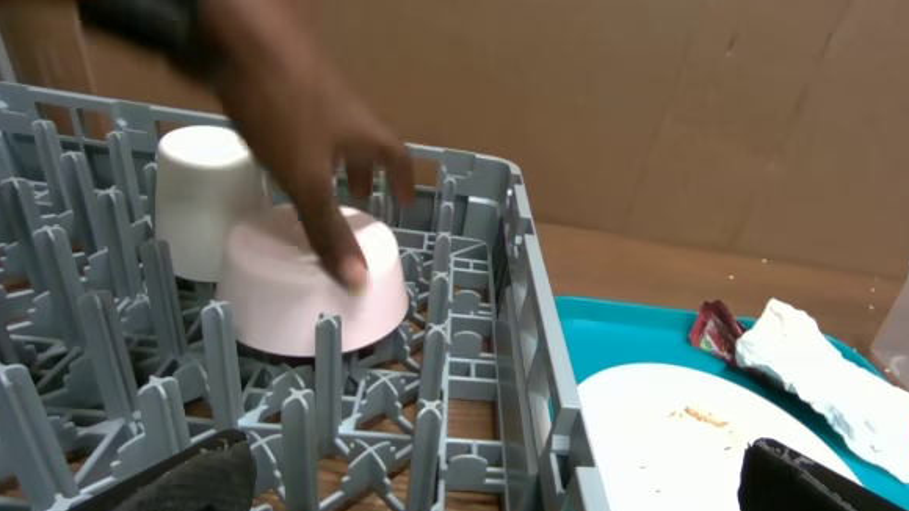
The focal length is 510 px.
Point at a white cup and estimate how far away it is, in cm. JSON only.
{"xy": [210, 176], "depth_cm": 31.3}
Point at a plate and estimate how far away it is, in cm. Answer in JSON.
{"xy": [674, 420], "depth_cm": 33.1}
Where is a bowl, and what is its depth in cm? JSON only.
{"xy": [276, 287], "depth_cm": 27.1}
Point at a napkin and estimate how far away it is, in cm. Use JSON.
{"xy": [869, 409], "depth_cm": 36.1}
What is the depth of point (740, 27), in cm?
50.9
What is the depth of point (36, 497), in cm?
21.0
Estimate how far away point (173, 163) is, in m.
0.308
